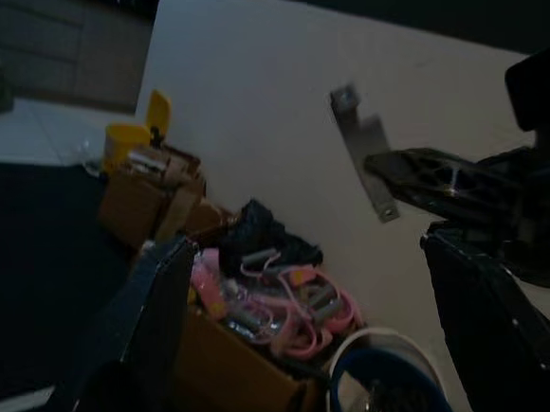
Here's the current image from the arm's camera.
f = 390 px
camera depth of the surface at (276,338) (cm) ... 82.5
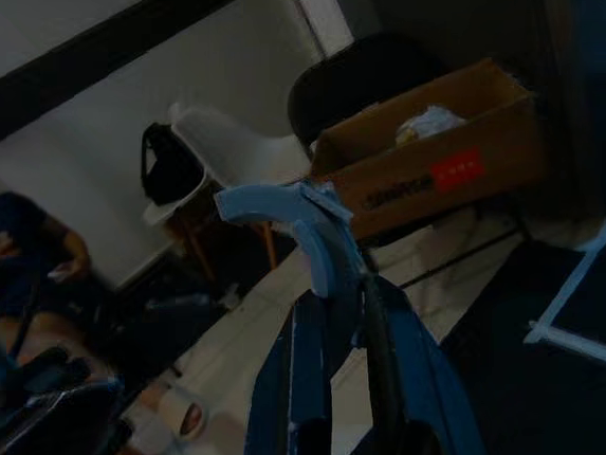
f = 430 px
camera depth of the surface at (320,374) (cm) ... 7.5
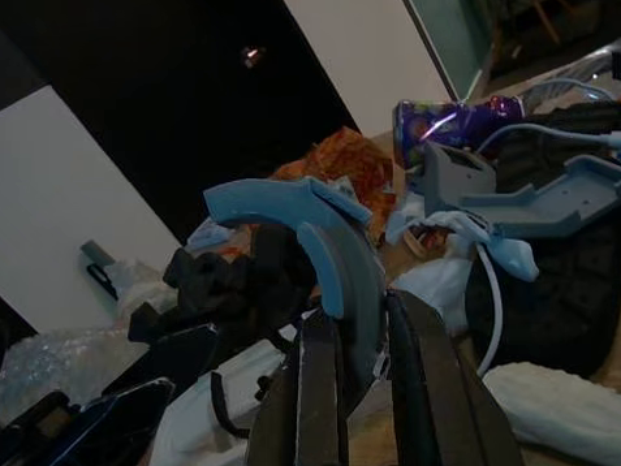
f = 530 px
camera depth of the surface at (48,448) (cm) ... 21.4
